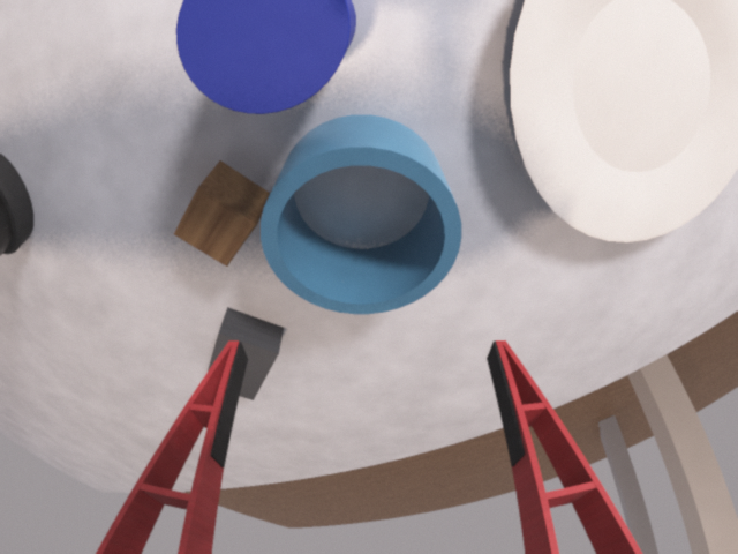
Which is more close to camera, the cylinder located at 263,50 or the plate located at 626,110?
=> The cylinder
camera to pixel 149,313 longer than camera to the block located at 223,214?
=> Yes
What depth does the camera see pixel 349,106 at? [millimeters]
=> 168 millimeters
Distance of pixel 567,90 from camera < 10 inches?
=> Yes
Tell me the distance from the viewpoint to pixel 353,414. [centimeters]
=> 36.3 centimeters
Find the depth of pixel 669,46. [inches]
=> 5.0 inches
